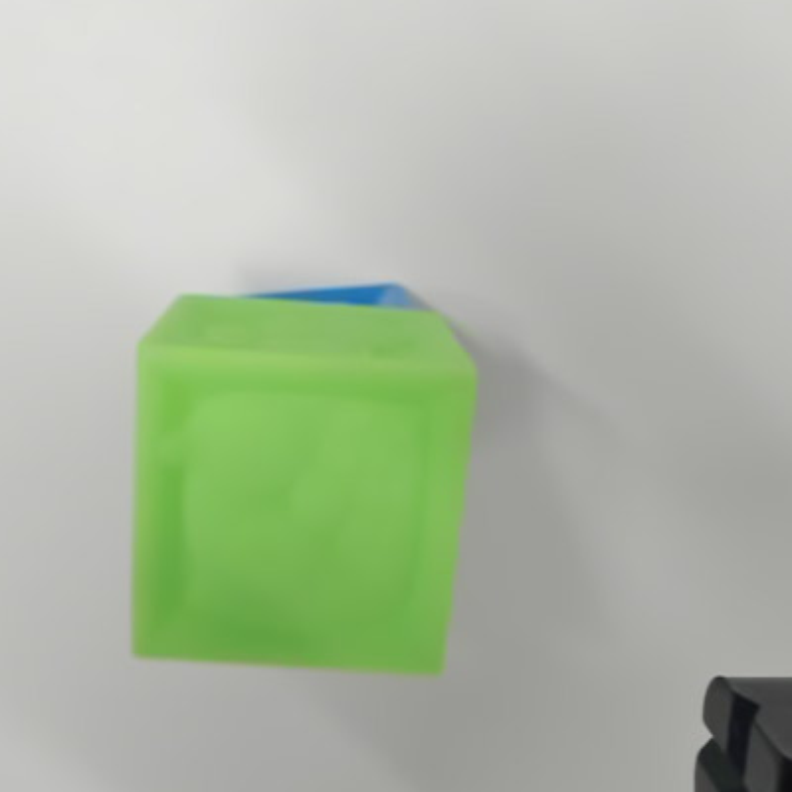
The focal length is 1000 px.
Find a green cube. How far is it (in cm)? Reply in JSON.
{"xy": [305, 426], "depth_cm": 16.1}
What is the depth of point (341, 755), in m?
0.297
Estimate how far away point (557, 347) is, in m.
0.263
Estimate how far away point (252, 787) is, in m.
0.300
